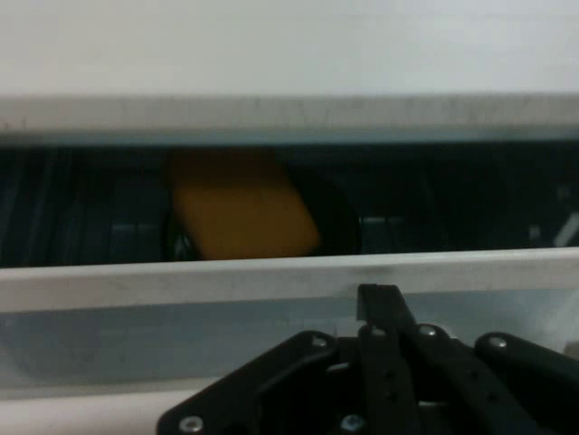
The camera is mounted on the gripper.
Question: need distance the point at (172, 107) to the point at (2, 117)
Use millimetres.
Answer: 65 millimetres

Question: need distance the point at (480, 111) to the point at (40, 91)
Use millimetres.
Answer: 179 millimetres

Question: need distance the point at (327, 82) to the point at (214, 121)
Use millimetres.
Answer: 49 millimetres

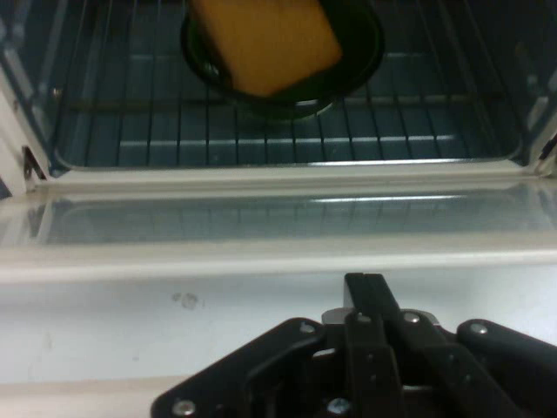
Question: need distance the point at (250, 359) to the point at (479, 331)
Use millimetres.
Answer: 59 millimetres

Question: need distance the point at (312, 333) to the point at (448, 360)
Use millimetres.
Answer: 34 millimetres

Question: need distance the point at (282, 343) to the point at (290, 350)
Use millimetres.
Answer: 3 millimetres

